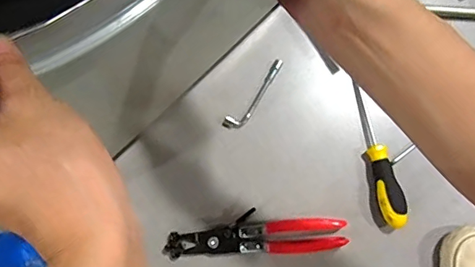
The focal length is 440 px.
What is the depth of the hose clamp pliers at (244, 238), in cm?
55.3
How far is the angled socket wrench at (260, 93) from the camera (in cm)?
58.7
